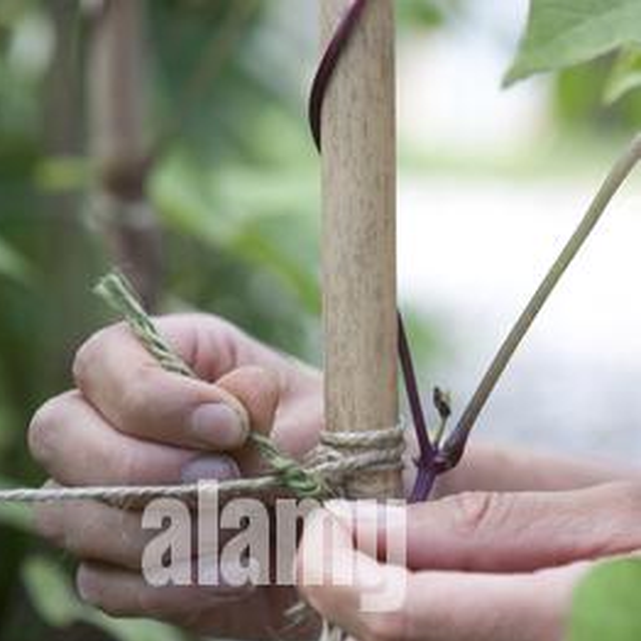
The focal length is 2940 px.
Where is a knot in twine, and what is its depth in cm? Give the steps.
Position in the image: (336, 461)
Edge pixels: (270, 473), (404, 446)
Span in the image = sqrt((404 - 270)^2 + (473 - 446)^2) = 137 px
Actual span ≈ 3.6 cm
Distance from the camera = focal length * actual span / span in the image = 2940 * 3.6 / 137 = 77.3 cm
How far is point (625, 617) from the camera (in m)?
0.620
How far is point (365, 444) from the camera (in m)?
0.764
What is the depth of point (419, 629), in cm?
70.3
